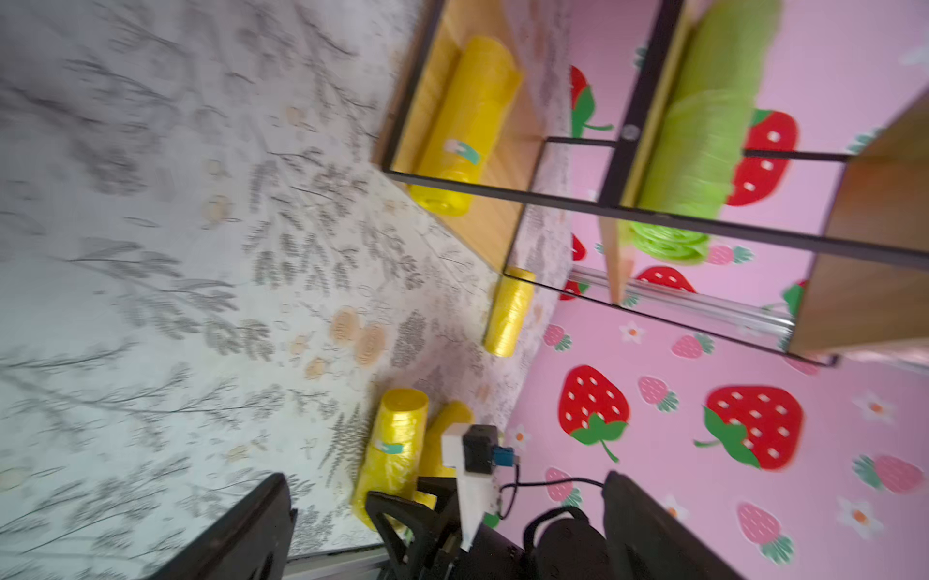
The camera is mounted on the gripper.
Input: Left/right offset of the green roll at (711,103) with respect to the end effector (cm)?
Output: 15.4 cm right.
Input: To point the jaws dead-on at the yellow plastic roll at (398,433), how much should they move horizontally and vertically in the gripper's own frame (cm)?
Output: 5.0 cm left, then 15.0 cm down.
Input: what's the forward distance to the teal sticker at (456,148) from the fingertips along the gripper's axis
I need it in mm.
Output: Approx. 207 mm.
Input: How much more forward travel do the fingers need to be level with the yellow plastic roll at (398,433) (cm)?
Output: Approx. 15.3 cm.
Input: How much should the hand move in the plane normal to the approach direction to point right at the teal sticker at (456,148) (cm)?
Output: 0.2 cm right, then 7.4 cm up.
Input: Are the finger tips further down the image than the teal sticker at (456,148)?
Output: Yes.
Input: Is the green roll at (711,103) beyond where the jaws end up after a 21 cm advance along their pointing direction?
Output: No.
